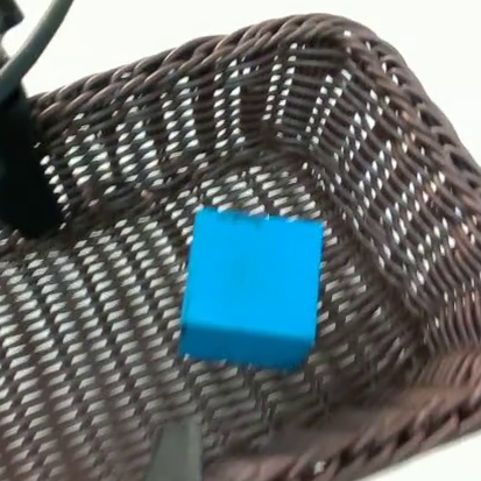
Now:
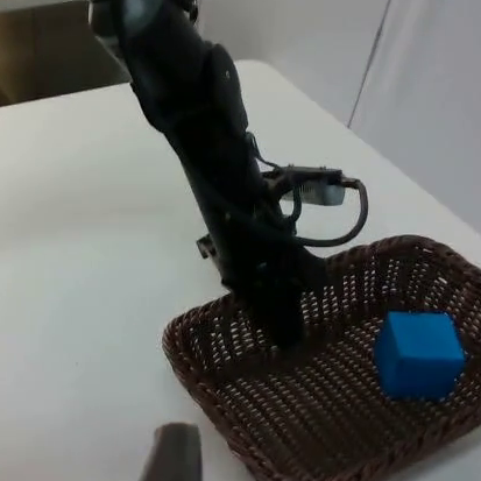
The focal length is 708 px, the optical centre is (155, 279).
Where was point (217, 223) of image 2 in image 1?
moved
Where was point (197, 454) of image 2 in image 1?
on the gripper
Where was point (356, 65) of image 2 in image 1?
out of view
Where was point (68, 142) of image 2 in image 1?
out of view
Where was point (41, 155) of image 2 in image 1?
out of view
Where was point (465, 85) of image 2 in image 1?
out of view
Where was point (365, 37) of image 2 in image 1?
out of view
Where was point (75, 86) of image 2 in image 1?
out of view
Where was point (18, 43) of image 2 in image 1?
out of view
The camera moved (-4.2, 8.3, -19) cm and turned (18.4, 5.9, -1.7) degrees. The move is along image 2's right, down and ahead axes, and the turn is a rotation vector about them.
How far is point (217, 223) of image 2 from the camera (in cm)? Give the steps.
In image 1: it moved, so can't triangulate
Estimated depth ~ 54.6 cm
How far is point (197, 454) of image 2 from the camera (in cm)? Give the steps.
In image 1: it moves with the camera, so can't triangulate
Estimated depth ~ 10.3 cm
